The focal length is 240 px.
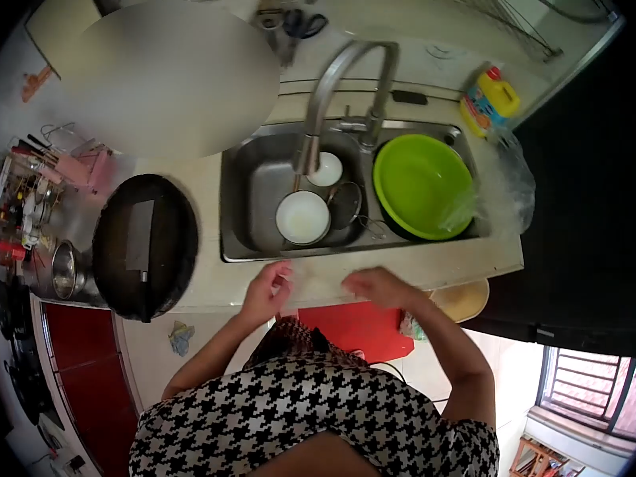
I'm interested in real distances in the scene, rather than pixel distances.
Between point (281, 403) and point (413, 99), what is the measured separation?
0.804 m

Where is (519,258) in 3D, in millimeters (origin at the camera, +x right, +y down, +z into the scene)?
(606, 58, 543)

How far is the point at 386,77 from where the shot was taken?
37.1 cm

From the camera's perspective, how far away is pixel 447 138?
65.1 centimetres

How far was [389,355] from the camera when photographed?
1.205m

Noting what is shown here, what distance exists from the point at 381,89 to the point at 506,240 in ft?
1.736

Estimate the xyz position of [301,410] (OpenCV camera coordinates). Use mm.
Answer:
(-18, 182, 210)

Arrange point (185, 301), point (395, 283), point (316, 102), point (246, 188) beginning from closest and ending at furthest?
1. point (316, 102)
2. point (395, 283)
3. point (185, 301)
4. point (246, 188)

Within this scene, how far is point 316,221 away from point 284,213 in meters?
0.090

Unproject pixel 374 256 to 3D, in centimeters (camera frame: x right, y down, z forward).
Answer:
(12.5, 3.9, 53.2)

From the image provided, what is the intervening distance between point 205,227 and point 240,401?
0.440 m

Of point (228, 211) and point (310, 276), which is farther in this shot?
point (228, 211)

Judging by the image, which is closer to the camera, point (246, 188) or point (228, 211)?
point (228, 211)

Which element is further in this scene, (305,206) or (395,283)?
(305,206)

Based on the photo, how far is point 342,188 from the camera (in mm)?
754

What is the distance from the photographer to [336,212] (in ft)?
2.415

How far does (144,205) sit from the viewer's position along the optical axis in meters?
0.505

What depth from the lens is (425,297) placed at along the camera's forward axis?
36.7 centimetres

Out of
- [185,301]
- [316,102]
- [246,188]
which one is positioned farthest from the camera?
[246,188]

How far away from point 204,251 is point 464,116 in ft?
2.757

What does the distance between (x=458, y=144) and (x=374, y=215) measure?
1.282 feet

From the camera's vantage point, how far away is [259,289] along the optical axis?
1.302ft

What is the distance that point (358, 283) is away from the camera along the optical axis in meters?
0.425
